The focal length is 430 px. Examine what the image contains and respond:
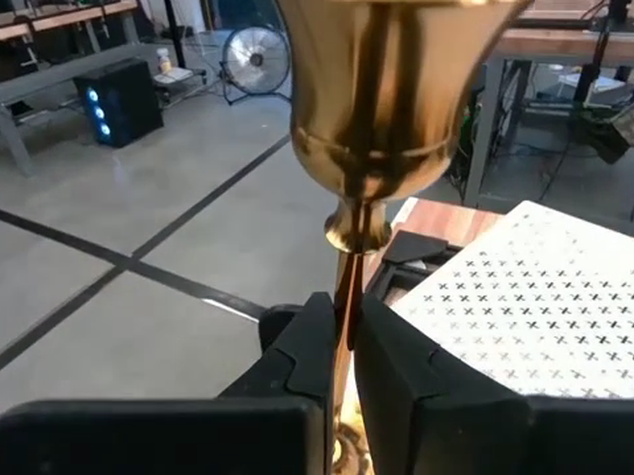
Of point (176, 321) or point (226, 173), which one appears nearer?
point (176, 321)

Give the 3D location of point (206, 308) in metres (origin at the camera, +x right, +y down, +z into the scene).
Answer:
(-0.442, 0.283, 1.691)

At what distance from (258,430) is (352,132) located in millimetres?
52

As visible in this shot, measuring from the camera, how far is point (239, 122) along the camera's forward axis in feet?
10.79

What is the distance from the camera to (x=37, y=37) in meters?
2.75

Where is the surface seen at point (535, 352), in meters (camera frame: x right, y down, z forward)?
(0.121, 0.064, 0.239)

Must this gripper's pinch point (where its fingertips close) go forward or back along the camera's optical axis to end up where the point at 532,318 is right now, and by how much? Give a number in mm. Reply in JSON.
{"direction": "forward", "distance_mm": 149}

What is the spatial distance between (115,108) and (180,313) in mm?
1902

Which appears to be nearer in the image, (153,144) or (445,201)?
(445,201)

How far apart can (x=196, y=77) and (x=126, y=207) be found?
2.01 m

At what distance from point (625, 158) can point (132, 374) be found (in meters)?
2.46

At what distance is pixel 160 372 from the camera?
4.739ft

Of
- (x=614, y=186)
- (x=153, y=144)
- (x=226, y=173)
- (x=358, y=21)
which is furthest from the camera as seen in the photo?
(x=153, y=144)

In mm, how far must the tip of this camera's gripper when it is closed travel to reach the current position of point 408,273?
399

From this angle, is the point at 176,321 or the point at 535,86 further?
the point at 535,86

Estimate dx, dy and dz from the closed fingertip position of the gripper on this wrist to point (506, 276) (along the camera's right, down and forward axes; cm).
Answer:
(12.0, 0.6, 18.0)

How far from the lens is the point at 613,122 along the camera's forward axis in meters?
1.97

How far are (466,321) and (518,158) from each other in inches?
85.74

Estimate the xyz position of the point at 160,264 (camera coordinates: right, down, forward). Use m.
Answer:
(-0.716, 0.124, 1.925)

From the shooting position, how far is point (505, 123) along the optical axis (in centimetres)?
237.7

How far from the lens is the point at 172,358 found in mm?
1496

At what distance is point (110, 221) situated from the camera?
2.26 m

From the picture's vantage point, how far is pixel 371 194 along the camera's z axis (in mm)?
79

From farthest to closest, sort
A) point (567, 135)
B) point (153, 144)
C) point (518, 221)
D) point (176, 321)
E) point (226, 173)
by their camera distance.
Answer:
point (153, 144)
point (226, 173)
point (567, 135)
point (176, 321)
point (518, 221)

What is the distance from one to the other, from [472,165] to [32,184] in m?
2.62

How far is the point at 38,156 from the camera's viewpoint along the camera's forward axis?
9.847 feet

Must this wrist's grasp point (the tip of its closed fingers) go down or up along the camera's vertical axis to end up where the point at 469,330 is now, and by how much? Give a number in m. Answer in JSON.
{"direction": "down", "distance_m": 0.035}
